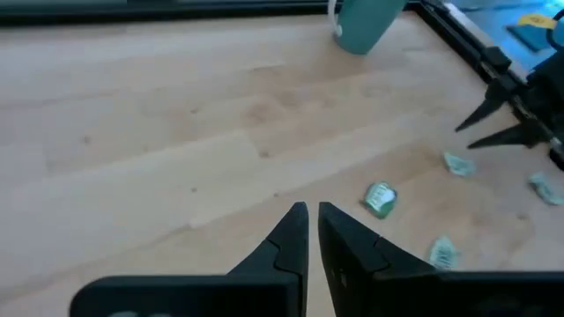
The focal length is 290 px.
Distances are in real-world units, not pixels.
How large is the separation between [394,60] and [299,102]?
23.5cm

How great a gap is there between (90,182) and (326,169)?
0.794ft

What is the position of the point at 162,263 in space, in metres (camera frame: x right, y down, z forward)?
(-0.103, 0.087, 0.241)

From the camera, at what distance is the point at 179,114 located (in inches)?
12.64

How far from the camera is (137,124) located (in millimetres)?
300

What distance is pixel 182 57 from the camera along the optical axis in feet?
1.20

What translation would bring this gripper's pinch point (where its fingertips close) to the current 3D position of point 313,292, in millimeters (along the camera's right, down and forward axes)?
(17, 104, 156)

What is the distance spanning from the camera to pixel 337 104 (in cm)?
40.5

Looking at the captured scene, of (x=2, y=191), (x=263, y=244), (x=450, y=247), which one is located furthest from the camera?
(x=450, y=247)

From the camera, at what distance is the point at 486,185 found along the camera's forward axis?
40.9 cm

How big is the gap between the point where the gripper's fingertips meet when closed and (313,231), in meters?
0.20

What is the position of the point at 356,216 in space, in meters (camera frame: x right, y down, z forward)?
(0.081, 0.061, 0.321)

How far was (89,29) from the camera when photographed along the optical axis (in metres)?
0.34

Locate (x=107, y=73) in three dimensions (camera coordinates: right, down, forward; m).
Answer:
(-0.200, -0.100, 0.320)

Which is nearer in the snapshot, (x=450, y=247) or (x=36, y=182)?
(x=36, y=182)

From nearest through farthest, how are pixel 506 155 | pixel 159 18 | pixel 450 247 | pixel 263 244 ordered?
pixel 263 244
pixel 450 247
pixel 159 18
pixel 506 155

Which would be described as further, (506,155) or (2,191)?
(506,155)

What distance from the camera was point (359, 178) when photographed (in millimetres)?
350

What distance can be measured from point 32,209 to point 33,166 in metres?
0.04

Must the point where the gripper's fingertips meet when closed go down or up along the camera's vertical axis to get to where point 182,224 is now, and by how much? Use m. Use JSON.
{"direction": "down", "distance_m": 0.039}

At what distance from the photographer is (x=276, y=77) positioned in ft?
1.30

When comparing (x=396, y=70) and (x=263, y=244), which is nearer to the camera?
(x=263, y=244)

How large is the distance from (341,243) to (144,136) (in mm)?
275

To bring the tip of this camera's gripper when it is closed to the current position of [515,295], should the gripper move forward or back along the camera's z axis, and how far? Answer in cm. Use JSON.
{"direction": "back", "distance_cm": 7.4}

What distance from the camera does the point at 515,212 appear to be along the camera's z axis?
39.8 centimetres

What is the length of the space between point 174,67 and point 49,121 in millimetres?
145

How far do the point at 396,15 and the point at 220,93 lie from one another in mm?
295
